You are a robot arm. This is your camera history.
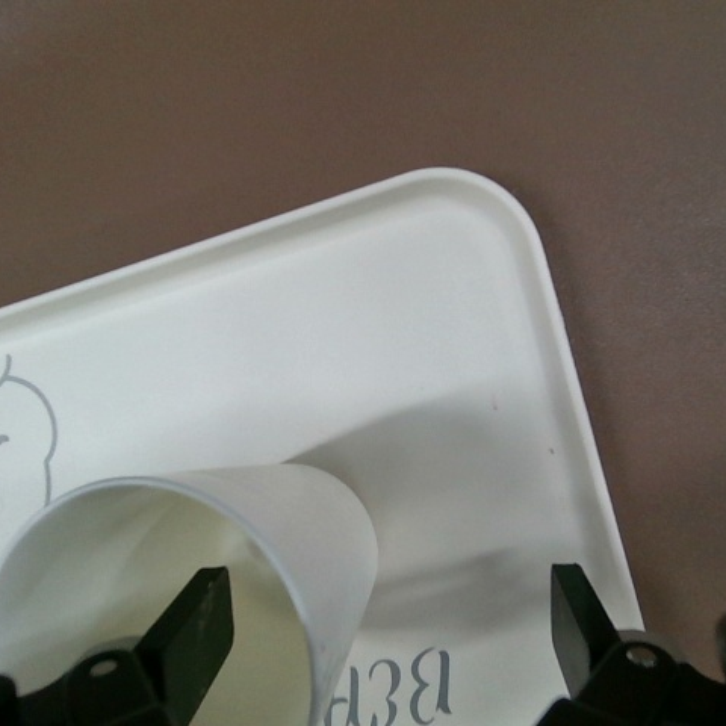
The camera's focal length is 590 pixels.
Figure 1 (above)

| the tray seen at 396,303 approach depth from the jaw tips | 3.5cm. |
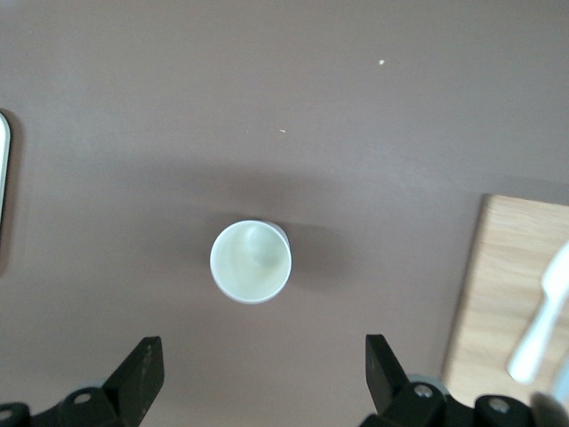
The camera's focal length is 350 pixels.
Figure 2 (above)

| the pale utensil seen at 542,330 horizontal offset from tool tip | 28.2cm right. |
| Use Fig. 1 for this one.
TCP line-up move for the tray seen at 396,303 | 0.1cm right, then 7.6cm up. |
